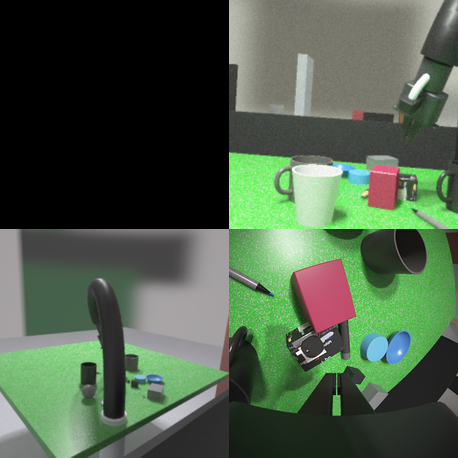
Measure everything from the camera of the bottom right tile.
1. Taking 8.6 in as the threshold, is the box near (306, 332) beyond it from the camera? True or false?
false
2. Would you say the surface at (401, 406) or the marker near (236, 274) is farther from the camera?
the surface at (401, 406)
3. What is the depth separation between the key near (314, 345) and the cylinder near (374, 346), the farther of the two?
approximately 3.3 in
4. How far away does the mug near (237, 372) sit from the point where this was shot?
approximately 3.8 in
